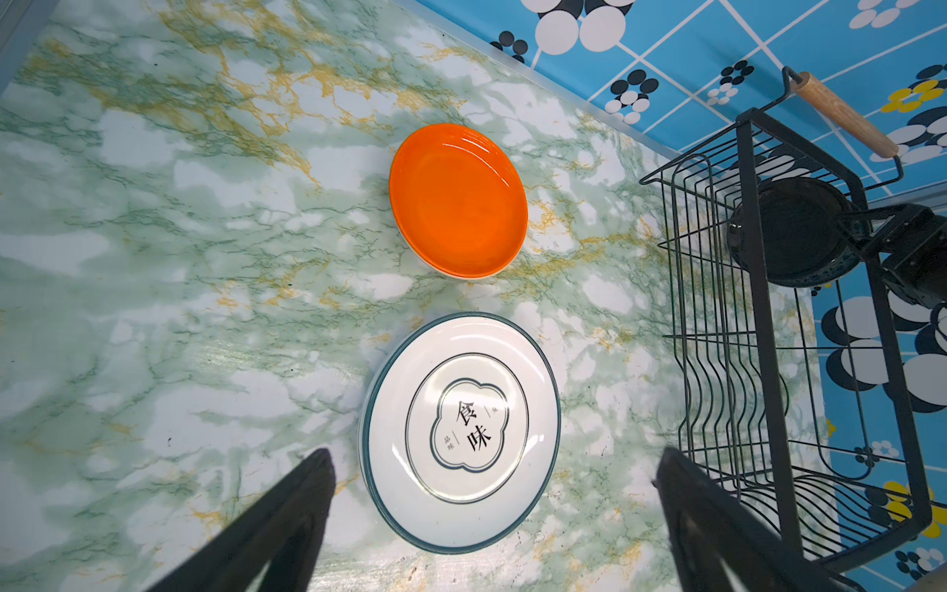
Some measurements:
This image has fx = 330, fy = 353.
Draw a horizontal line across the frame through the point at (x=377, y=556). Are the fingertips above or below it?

above

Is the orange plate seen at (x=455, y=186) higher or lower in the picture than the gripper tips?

higher

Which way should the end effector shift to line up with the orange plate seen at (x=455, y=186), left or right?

left

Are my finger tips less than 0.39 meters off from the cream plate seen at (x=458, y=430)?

yes

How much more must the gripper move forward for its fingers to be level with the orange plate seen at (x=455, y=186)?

around 29.7 centimeters

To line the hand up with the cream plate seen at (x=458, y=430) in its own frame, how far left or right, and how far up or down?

left by 2.6 centimeters / down by 15.7 centimeters

